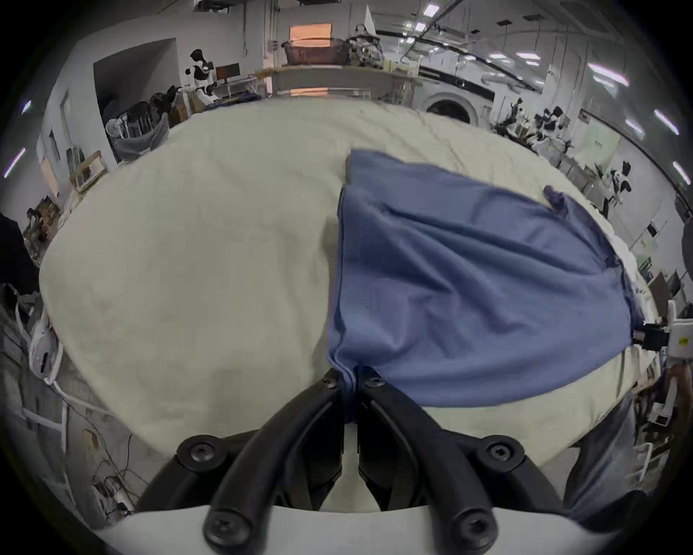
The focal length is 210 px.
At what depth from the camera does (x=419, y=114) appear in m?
0.552

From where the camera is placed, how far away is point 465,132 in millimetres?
489

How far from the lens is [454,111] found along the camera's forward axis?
100.9cm

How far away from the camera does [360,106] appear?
51.7 centimetres
